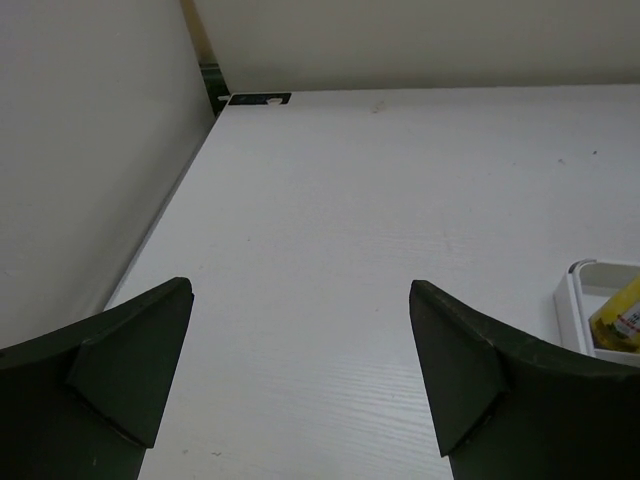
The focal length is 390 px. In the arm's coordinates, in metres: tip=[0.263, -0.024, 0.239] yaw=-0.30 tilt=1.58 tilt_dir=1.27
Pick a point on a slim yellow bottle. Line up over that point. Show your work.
Slim yellow bottle: pixel (614, 322)
Going straight down, the gripper lands at: (341, 440)
Offset right in the image ≈ 0.221 m
Offset up in the image ≈ 0.066 m
Image right, in the arm's axes = (cos(yaw), sin(yaw)) = (cos(-0.30), sin(-0.30)) = (0.955, -0.296)
Image up, in the arm's axes = (-sin(yaw), cos(yaw)) = (0.296, 0.955)
Move = offset right × image right + offset up × image up = 0.221 × (0.955, -0.296) + 0.066 × (0.296, 0.955) = (0.231, -0.002) m
Target = tip + move = (0.263, -0.024) + (0.231, -0.002) = (0.494, -0.026) m
Length of the move = √(0.231² + (-0.002)²) = 0.231 m
Lined up before the move (within 0.02 m)? 0.231 ≥ 0.02, so no
